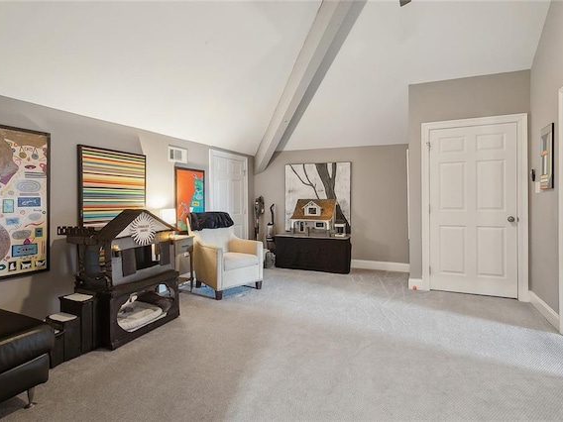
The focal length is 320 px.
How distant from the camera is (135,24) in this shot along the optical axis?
2.64 meters

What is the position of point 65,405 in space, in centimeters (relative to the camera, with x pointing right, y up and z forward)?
(-123, -111, 187)

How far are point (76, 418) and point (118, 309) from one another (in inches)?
37.3

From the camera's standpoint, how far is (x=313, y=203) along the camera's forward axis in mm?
5406

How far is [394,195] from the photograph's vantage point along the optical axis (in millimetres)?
5206

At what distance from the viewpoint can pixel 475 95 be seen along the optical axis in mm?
3740

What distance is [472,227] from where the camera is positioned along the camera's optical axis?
3.79m

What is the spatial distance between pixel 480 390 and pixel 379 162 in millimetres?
3944

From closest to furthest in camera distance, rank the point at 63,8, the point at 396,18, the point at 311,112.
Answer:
the point at 63,8 → the point at 396,18 → the point at 311,112

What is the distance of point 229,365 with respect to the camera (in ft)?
7.42

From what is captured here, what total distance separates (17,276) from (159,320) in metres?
1.19

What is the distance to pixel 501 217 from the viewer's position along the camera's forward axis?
365 cm

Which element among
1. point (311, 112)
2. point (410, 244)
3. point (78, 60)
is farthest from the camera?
point (311, 112)

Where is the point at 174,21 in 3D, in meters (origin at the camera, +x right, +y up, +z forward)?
(-0.91, 1.64, 2.78)

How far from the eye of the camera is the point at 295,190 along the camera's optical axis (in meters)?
5.87

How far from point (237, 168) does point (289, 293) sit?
2.70m

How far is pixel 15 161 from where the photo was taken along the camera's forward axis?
2.71 meters

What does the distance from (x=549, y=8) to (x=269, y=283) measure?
167 inches

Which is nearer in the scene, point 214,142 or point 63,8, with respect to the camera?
point 63,8

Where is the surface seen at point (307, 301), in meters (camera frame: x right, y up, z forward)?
(0.31, -1.04, 3.65)

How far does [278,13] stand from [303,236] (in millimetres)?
3218

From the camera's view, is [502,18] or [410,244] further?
[410,244]

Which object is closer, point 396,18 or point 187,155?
point 396,18
